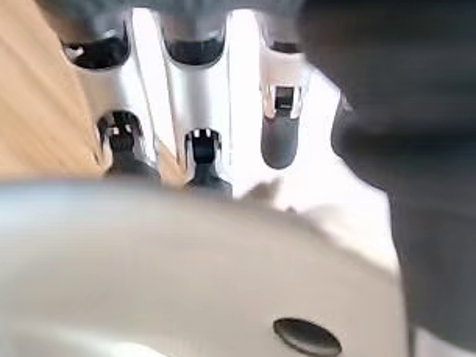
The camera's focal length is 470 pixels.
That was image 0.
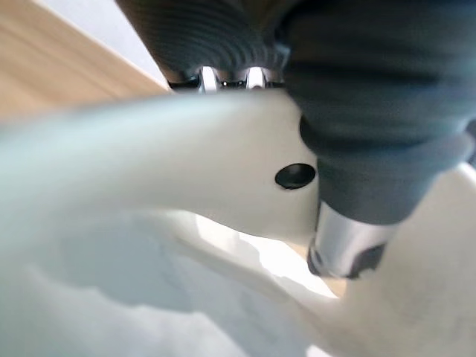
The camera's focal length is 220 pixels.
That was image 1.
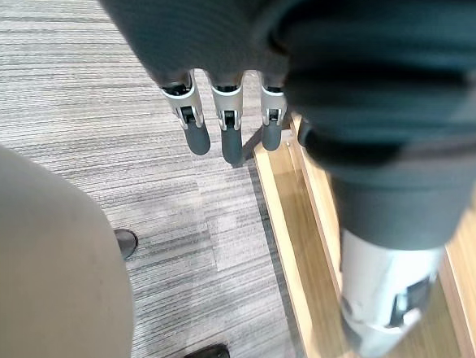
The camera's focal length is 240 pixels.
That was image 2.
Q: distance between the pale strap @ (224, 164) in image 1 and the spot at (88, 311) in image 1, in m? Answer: 0.122 metres
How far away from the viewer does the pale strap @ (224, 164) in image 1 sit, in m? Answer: 0.104 metres
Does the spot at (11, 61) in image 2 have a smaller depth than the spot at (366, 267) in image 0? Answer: no
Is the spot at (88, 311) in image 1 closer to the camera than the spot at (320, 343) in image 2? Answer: yes
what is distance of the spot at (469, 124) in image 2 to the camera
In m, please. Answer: 0.046 metres
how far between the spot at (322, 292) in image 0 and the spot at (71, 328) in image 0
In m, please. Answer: 0.056 metres
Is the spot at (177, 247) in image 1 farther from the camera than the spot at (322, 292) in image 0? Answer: yes
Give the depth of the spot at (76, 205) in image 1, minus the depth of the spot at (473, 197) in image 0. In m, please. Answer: 0.076 metres
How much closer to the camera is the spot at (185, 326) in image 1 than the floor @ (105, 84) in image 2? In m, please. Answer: 0.394 metres
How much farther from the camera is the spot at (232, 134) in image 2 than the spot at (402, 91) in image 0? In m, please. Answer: 0.118 metres
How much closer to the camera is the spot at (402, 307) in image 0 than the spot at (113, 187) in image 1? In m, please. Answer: 0.041 metres
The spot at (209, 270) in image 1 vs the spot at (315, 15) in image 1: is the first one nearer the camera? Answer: no
